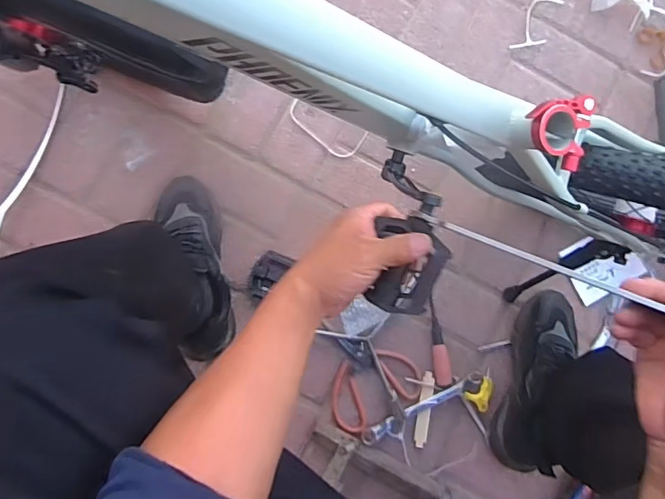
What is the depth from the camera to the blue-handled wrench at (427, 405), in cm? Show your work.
Edge pixels: (370, 442), (488, 378)
Physical span across the view: about 21.7 cm
Span in the image = sqrt((488 - 370)^2 + (442 - 378)^2) = 134 px
Focal length: about 490 px
Depth = focal length * physical span / span in the image = 490 * 21.7 / 134 = 79.4 cm
